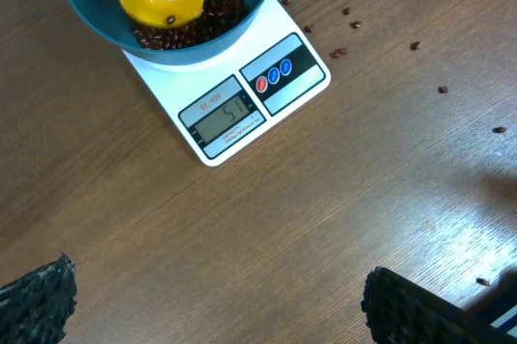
For alignment with the yellow scoop at [152, 11], what lateral step should the arm take, in mm? Format: JSON Positive means right.
Answer: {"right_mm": -66}
Ignoring left-right and up-down, how far ahead of the fingers along the tool axis is the scale at [228, 94], in mm? Format: JSON
Answer: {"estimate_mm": 234}
Would the hand remain short of the yellow scoop at [152, 11] following a 160 millimeters forward move along its axis? Format: JSON
Answer: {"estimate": true}
Sideways distance, fingertips to the scale at [228, 94], in mm? Format: JSON Use signs: + is right.
Answer: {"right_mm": 3}
